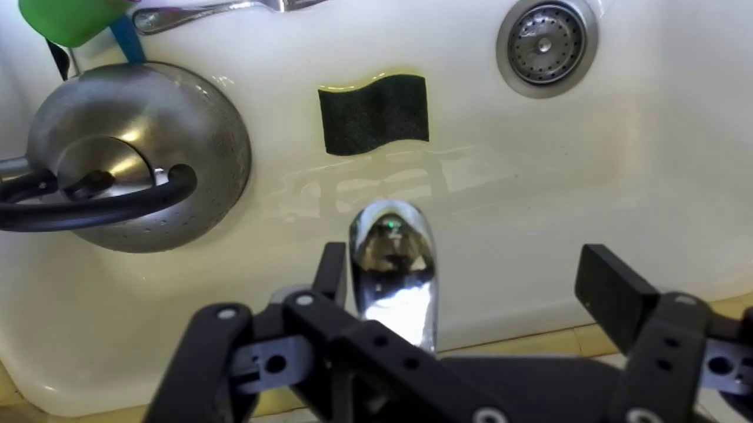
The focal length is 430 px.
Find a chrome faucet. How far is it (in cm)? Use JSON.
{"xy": [393, 253], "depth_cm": 13.7}
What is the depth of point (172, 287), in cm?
53.7
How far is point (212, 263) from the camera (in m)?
0.538
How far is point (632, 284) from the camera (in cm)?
12.7
